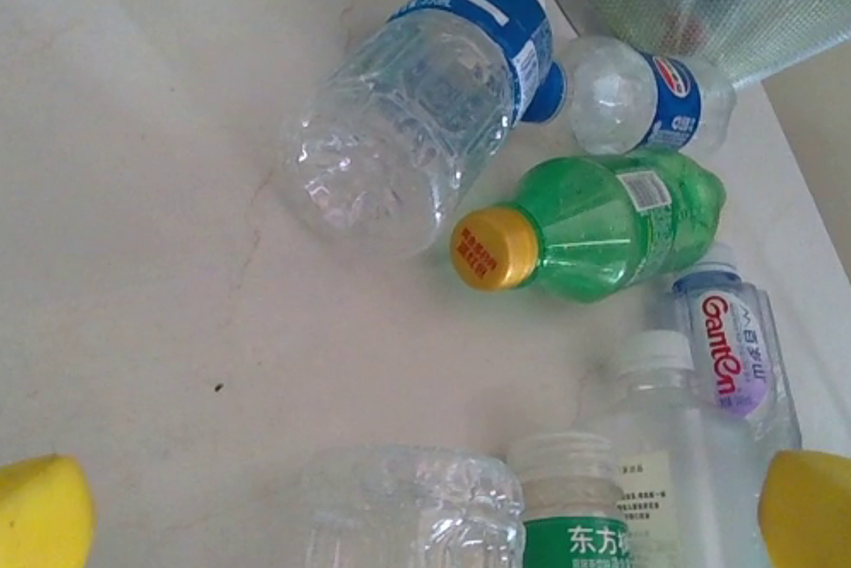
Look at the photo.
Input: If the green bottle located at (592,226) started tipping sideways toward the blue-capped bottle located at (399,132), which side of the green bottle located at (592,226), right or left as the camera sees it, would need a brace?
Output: Left.
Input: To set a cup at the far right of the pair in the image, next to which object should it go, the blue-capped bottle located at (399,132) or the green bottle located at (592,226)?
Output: The green bottle.
